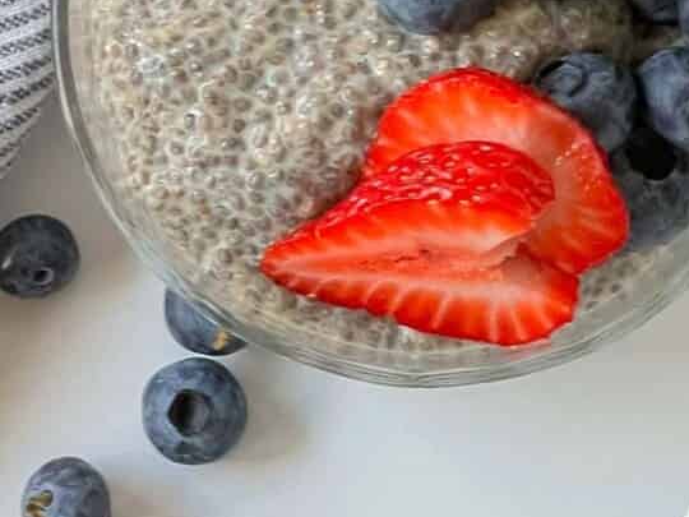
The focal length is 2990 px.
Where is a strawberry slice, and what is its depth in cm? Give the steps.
Location: (437, 247)
Edges: (272, 244), (576, 278)
Size in pixels = sqrt((576 - 272)^2 + (278 - 244)^2) = 306 px
True size ≈ 4.0 cm
Distance from the camera = focal length * true size / size in pixels = 2990 * 4.0 / 306 = 39.1 cm
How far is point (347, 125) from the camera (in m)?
0.40
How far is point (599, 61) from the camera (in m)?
0.40
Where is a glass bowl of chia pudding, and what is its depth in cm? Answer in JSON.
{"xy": [315, 46], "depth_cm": 39.8}
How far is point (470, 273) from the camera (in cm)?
39.7
